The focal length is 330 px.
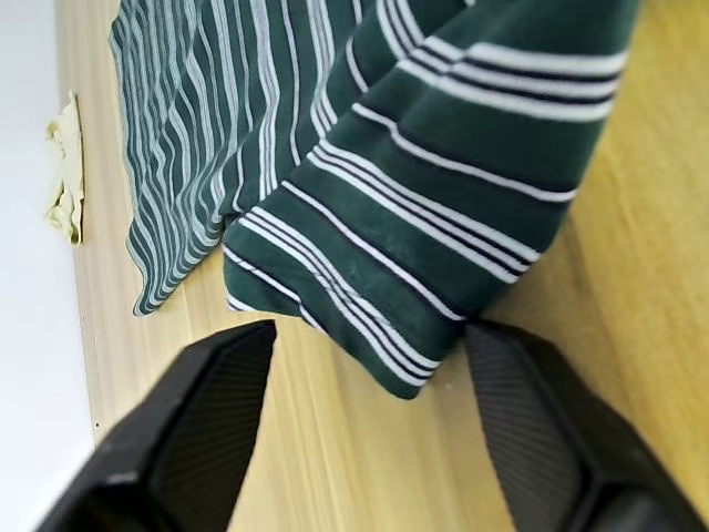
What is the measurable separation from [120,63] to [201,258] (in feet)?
0.867

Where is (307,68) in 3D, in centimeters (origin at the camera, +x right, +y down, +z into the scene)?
(-2.0, -8.4, 12.8)

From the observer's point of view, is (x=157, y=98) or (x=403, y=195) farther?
(x=157, y=98)

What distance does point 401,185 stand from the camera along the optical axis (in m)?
0.089

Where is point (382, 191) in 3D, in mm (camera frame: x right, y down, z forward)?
(6, -27, 94)

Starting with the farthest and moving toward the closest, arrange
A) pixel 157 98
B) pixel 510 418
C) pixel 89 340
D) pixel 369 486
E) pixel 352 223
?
pixel 89 340 → pixel 157 98 → pixel 369 486 → pixel 352 223 → pixel 510 418

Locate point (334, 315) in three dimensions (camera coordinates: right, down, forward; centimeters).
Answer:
(-0.9, 0.9, 11.8)

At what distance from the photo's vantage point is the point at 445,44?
8.2 centimetres

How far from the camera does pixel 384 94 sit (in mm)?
91

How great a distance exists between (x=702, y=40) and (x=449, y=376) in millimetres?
99

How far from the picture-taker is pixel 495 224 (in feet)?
0.264

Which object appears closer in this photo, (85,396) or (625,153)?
(625,153)

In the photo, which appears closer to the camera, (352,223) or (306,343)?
(352,223)

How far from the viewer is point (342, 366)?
0.141 m

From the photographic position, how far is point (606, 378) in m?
0.080

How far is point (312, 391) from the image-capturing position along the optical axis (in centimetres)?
15.6

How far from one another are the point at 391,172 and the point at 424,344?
1.93 inches

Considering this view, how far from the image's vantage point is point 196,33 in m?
0.198

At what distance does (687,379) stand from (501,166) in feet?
0.201

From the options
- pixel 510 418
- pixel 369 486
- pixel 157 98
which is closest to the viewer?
pixel 510 418

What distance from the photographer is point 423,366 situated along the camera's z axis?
0.100m

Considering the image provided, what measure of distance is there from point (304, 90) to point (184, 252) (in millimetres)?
149
